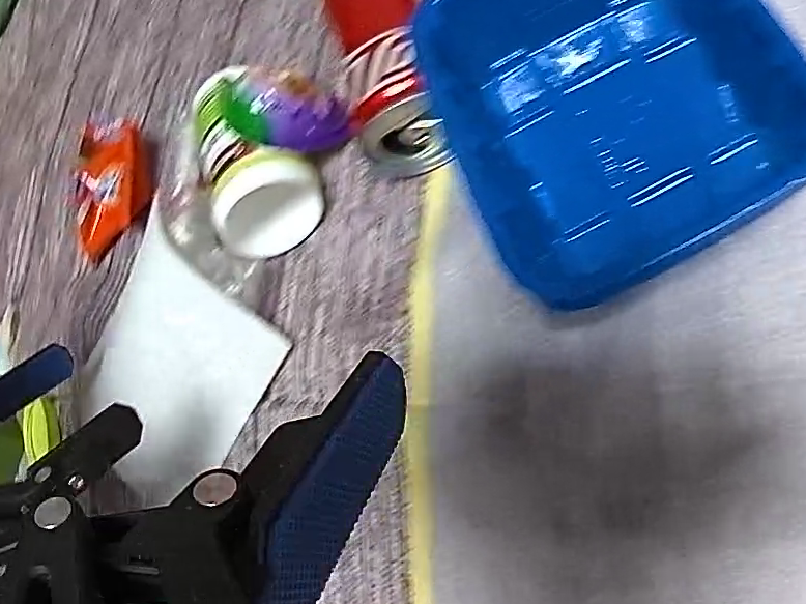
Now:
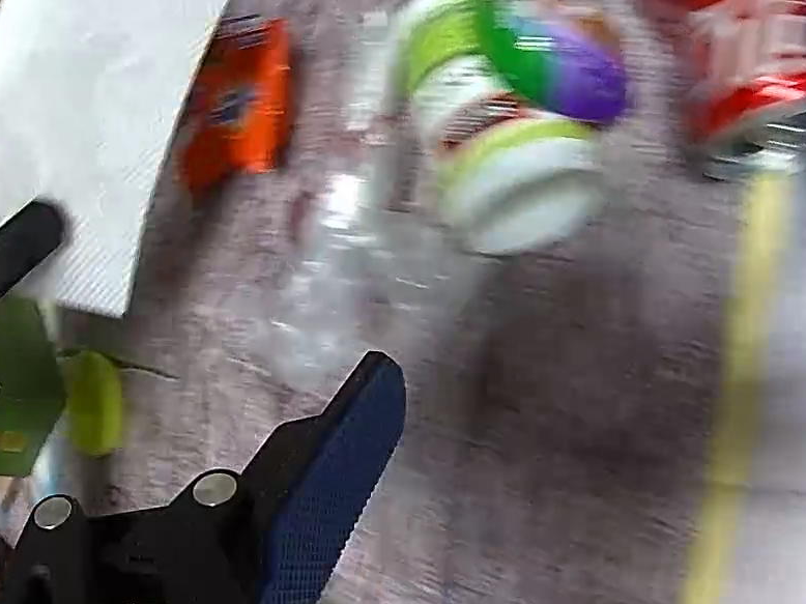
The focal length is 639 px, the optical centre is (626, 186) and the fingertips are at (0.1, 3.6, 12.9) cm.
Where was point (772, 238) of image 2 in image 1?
[439, 211]
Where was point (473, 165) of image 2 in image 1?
[216, 196]
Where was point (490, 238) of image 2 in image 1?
[255, 247]
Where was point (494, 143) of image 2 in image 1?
[226, 178]
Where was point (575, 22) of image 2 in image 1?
[279, 83]
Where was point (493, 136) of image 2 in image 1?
[226, 173]
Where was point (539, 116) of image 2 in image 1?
[252, 154]
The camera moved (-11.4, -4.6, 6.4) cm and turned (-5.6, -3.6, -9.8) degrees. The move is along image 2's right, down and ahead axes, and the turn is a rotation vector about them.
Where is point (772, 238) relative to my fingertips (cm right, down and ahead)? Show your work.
Match in image 1: (439, 211)
Lens distortion: small
Without the rotation = (439, 211) rotated by (5.6, 3.6, 9.8) degrees = (485, 120)
Shift in x = 485 − 772 = -287 px
Pixels from centre = 485 − 626 = -141 px
Depth = (focal length × move right − pixels from centre × move ahead) ÷ shift = (639 × (-11.4) − (-141) × 6.4) ÷ (-287) = (-7284.6 − (-902.4)) ÷ (-287) = -6382.2 ÷ (-287) = 22.2 cm
Right of the camera ≈ 5.2 cm
Down from the camera ≈ 1.9 cm
From the fingertips = (right, down, depth) − fingertips = (5.2, 1.9, 22.2) − (0.1, 3.6, 12.9) = (5.1, -1.7, 9.3) cm
If I closed now, would that point be between the fingertips? no
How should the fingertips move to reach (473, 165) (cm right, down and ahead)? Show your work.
Match in image 1: (216, 196)
Lens distortion: too large to triangulate
Depth by eye ≈ 18.7 cm
Right of the camera = (x − centre x) × depth ÷ focal length = (473 − 626) × 18.7 ÷ 639 = -4.5 cm
Down from the camera = (y − centre y) × depth ÷ focal length = (165 − 186) × 18.7 ÷ 639 = -0.6 cm
From the fingertips = (right, down, depth) − fingertips = (-4.5, -0.6, 18.7) − (0.1, 3.6, 12.9) = (-4.6, -4.2, 5.8) cm
If I closed now, would that point be between the fingertips? no
